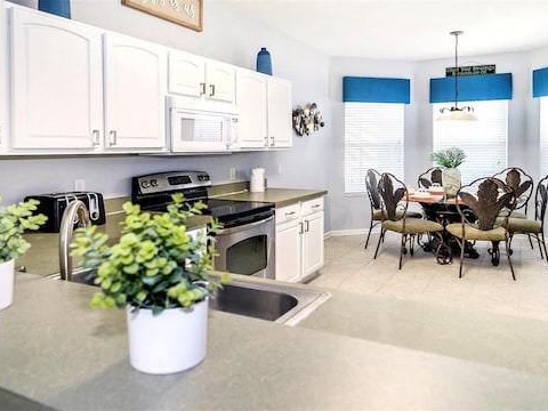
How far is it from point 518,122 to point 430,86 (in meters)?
1.26

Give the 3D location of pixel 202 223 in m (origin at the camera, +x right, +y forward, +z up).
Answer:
(-0.41, 2.75, -0.10)

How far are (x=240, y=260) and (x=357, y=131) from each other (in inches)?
166

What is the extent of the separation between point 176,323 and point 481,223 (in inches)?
177

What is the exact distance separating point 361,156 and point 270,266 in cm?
378

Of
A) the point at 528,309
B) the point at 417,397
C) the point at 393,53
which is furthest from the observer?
the point at 393,53

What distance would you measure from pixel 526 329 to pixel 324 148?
552 centimetres

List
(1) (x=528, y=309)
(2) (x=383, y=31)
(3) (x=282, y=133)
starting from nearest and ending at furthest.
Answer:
1. (1) (x=528, y=309)
2. (3) (x=282, y=133)
3. (2) (x=383, y=31)

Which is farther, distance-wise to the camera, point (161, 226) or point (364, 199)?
point (364, 199)

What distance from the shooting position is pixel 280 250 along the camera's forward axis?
382cm

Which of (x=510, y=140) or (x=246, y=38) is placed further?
(x=510, y=140)

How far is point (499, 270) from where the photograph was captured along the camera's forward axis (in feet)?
16.4

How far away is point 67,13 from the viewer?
2342 mm

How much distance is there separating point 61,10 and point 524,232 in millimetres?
4611

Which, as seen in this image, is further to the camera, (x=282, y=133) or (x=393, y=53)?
(x=393, y=53)

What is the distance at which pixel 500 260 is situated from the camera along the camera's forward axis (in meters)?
5.38

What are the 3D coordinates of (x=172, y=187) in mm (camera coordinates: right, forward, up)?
(-734, 3464, 128)

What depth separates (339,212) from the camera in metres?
6.93

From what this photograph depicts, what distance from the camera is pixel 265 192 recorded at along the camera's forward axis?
4.55 meters

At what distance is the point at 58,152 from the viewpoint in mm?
2283

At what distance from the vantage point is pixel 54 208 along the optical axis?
2389 millimetres

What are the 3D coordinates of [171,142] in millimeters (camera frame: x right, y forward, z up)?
(-645, 3010, 399)

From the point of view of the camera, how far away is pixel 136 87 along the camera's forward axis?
2718 millimetres
